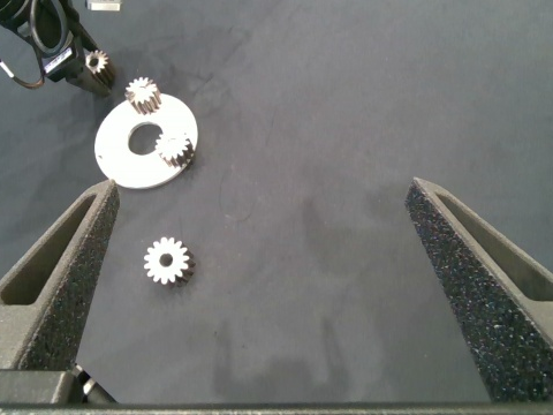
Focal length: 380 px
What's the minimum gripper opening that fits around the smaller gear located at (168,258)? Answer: 2.0 inches
